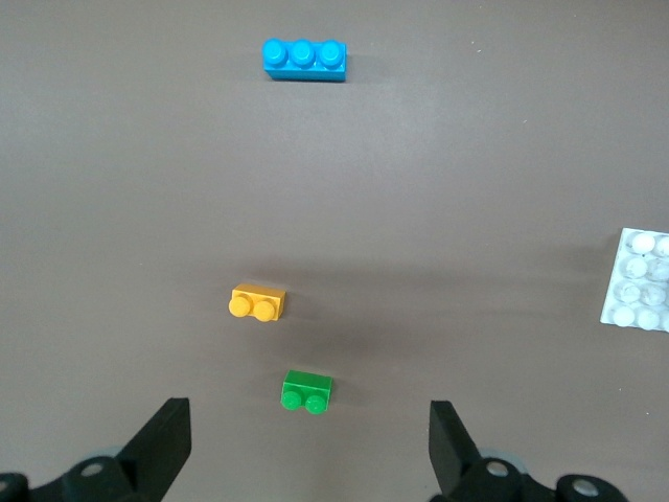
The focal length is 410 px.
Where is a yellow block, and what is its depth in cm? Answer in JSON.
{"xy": [261, 302], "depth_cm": 50.2}
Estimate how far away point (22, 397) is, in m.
0.596
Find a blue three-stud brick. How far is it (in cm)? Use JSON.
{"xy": [300, 60], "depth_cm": 45.1}
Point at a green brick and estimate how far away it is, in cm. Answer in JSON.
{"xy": [305, 389], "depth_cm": 53.0}
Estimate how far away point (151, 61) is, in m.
0.505
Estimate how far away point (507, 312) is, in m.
0.540
